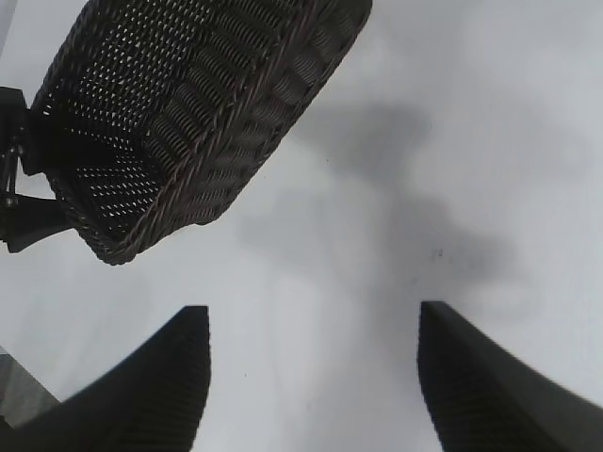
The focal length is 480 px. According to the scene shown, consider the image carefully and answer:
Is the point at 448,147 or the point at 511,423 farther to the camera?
the point at 448,147

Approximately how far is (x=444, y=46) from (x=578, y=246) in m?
0.162

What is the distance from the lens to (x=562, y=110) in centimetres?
29.9

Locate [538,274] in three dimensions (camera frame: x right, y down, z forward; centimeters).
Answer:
(13.7, 3.5, 28.6)

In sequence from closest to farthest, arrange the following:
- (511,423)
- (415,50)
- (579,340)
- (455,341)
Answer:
(511,423), (455,341), (579,340), (415,50)

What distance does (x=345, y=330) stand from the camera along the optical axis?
33.4 centimetres

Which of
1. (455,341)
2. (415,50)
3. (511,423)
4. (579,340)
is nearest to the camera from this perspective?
(511,423)

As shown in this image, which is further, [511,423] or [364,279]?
[364,279]

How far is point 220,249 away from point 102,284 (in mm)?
139

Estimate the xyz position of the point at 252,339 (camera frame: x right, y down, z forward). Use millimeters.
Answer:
(-39, 94, 366)

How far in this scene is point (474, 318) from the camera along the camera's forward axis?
0.297m

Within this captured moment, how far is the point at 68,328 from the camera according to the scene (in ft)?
1.552

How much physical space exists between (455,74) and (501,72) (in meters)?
0.030

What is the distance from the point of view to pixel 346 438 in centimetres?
31.7

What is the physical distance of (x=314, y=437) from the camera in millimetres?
328

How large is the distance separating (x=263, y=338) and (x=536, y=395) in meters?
0.300

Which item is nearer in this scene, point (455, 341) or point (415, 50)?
point (455, 341)

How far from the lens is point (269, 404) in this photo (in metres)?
0.349

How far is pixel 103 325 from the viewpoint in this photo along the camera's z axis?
44.9 centimetres

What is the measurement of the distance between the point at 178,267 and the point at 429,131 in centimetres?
23.5

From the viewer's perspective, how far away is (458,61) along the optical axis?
0.336m

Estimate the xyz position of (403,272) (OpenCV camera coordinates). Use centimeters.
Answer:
(6.6, 3.8, 32.3)

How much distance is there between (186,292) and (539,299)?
0.877ft
